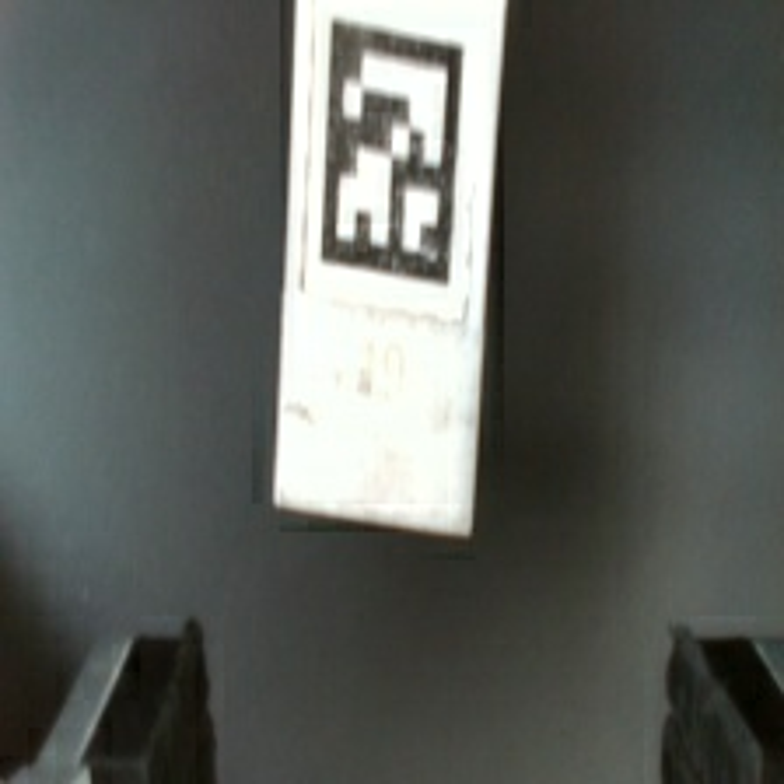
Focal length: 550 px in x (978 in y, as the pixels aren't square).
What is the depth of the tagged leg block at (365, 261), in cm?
8.3
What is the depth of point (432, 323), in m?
0.085
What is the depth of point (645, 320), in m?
0.118
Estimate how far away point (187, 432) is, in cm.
11.2
